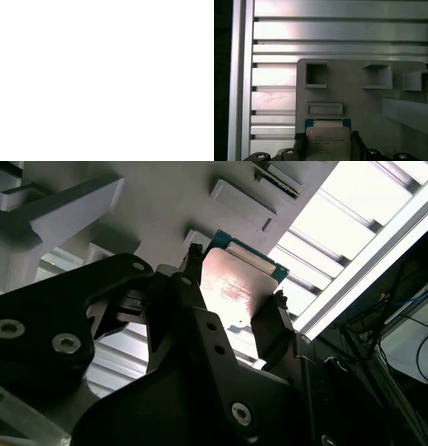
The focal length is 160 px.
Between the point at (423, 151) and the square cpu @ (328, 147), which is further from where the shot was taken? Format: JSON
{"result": "point at (423, 151)"}
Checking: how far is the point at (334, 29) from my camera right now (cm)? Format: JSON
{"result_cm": 27}
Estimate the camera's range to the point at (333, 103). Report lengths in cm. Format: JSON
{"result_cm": 25}
